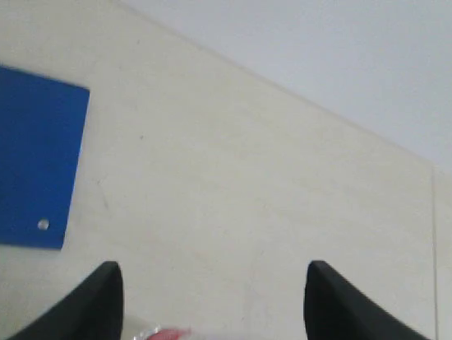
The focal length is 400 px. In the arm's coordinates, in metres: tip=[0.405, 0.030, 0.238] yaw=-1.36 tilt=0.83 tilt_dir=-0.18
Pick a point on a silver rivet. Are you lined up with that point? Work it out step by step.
Silver rivet: pixel (43, 225)
Spot straight below the gripper: (94, 326)
Offset right in the picture ≈ -0.052 m
Offset up in the picture ≈ 0.073 m
Picture right, in the arm's axes = (cos(yaw), sin(yaw)) = (cos(-1.36), sin(-1.36)) = (0.209, -0.978)
Picture up, in the arm's axes = (-sin(yaw), cos(yaw)) = (0.978, 0.209)
Move = offset right · picture right + offset up · picture up = -0.052 · (0.209, -0.978) + 0.073 · (0.978, 0.209) = (0.061, 0.066) m
Target = tip + move = (0.405, 0.030) + (0.061, 0.066) = (0.466, 0.096) m
Distance to move = √(0.061² + 0.066²) = 0.090 m
Lined up (within 0.02 m)? 0.090 ≥ 0.02, so no
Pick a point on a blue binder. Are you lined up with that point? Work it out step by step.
Blue binder: pixel (20, 119)
Spot straight below the gripper: (94, 326)
Offset right in the picture ≈ -0.084 m
Offset up in the picture ≈ 0.164 m
Picture right, in the arm's axes = (cos(yaw), sin(yaw)) = (cos(-1.36), sin(-1.36)) = (0.209, -0.978)
Picture up, in the arm's axes = (-sin(yaw), cos(yaw)) = (0.978, 0.209)
Move = offset right · picture right + offset up · picture up = -0.084 · (0.209, -0.978) + 0.164 · (0.978, 0.209) = (0.143, 0.116) m
Target = tip + move = (0.405, 0.030) + (0.143, 0.116) = (0.548, 0.146) m
Distance to move = √(0.143² + 0.116²) = 0.184 m
Lined up (within 0.02 m)? 0.184 ≥ 0.02, so no
